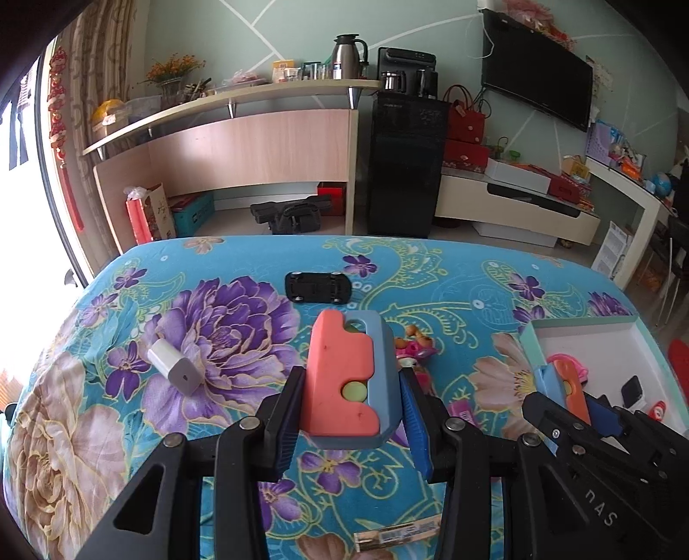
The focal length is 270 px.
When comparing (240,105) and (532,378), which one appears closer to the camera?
(532,378)

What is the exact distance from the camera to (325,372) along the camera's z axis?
10.4 centimetres

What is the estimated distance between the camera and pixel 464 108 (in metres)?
1.037

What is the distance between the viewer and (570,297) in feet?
1.018

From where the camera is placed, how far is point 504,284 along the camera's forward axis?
1.068 ft

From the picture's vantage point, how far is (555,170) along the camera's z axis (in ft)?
4.255

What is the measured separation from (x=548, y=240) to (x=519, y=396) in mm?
1683

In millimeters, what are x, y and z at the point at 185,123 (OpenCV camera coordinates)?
(-1013, -1111, 1114)

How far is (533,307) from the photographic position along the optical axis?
11.68 inches

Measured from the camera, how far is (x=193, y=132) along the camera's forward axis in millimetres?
1022

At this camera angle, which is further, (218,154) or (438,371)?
(218,154)

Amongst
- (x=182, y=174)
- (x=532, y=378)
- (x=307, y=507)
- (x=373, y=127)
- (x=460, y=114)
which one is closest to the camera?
(x=307, y=507)

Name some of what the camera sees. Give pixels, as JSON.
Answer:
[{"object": "floral turquoise tablecloth", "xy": [216, 430]}]

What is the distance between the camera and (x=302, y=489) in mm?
151

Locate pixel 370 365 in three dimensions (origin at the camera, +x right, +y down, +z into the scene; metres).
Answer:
(0.009, 0.025, 0.105)

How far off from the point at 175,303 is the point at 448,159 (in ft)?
4.635

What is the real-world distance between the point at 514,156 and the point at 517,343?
165.9 cm

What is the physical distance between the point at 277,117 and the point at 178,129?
741 millimetres
